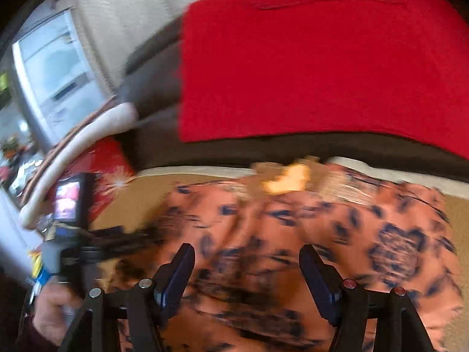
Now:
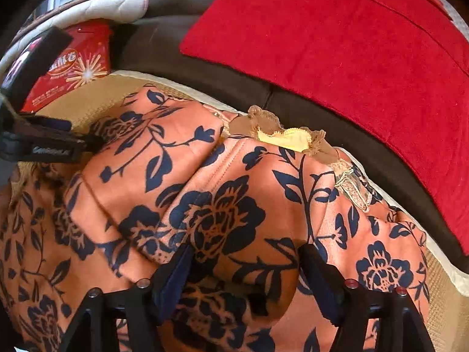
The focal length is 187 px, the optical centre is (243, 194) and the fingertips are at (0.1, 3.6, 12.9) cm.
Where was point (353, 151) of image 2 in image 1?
[352, 151]
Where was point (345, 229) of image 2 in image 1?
[346, 231]
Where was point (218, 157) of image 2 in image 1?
[242, 222]
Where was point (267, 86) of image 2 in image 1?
[261, 138]
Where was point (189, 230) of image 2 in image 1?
[233, 272]
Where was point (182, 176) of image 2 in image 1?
[221, 244]
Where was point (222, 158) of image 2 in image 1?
[244, 221]
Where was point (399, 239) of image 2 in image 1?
[407, 211]
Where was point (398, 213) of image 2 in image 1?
[405, 185]
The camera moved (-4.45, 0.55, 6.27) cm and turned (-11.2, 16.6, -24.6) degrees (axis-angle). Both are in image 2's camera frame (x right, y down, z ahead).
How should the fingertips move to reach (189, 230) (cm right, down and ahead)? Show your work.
In image 1: (233, 272)
Lens distortion: too large to triangulate
Estimated depth: about 12.4 cm
Right of the camera: about -3.8 cm
Down from the camera: about 2.5 cm
From the fingertips = (right, down, depth) - fingertips = (-3.8, 2.5, 12.4) - (0.1, 3.6, 12.9) = (-3.9, -1.1, -0.5) cm
If I closed now, would that point be between the fingertips? maybe
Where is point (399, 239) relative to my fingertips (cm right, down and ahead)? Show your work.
In image 1: (407, 211)
Lens distortion: large, but it mostly cancels out here
Corrected for the turn = (407, 211) rotated by (11.2, -16.6, 24.6) degrees = (317, 220)
Shift in x = 317 - 399 = -82 px
Pixels from centre = 317 - 243 = 74 px
Depth = (focal length * move right - pixels from centre * move ahead) / shift = (187 * (-4.45) - 74 * 6.27) / (-82) = (-832.15 - 463.98) / (-82) = -1296.13 / (-82) = 15.8 cm
Right of the camera: about 18.3 cm
Down from the camera: about 5.3 cm
From the fingertips = (right, down, depth) - fingertips = (18.3, 5.3, 15.8) - (0.1, 3.6, 12.9) = (18.2, 1.7, 2.9) cm
If I closed now, would that point be between the fingertips? no
